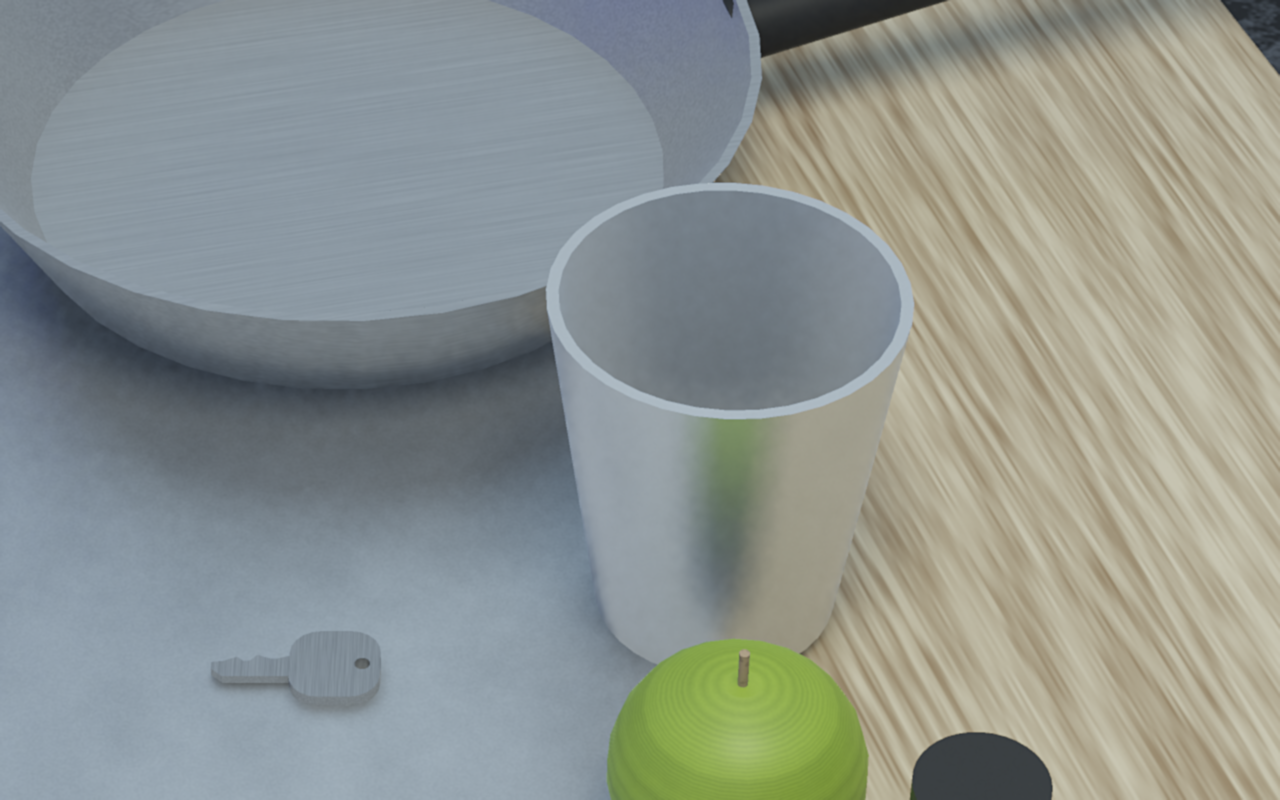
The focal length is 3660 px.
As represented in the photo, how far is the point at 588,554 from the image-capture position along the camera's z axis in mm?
939

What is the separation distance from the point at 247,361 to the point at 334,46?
161 mm

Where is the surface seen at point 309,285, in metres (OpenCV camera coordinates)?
(-0.094, -0.032, 1.039)

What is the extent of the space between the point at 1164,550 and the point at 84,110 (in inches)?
13.89

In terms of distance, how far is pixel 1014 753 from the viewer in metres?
0.785

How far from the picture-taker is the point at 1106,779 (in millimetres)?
913

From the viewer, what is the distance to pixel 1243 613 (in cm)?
95.9

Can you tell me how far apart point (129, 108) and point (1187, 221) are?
1.040 feet

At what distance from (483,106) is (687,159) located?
73 mm

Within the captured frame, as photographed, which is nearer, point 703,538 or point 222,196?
point 703,538

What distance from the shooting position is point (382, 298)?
103.5cm

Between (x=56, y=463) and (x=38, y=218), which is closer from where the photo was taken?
(x=56, y=463)

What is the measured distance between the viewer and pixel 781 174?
109.4 centimetres

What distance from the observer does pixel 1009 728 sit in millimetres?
926

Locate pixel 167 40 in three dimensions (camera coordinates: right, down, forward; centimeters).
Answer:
(-14.5, -11.0, 112.5)

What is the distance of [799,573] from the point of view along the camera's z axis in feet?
2.985

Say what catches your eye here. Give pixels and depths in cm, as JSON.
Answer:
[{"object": "key", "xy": [315, 668], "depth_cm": 92.7}]

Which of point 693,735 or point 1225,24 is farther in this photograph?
point 1225,24
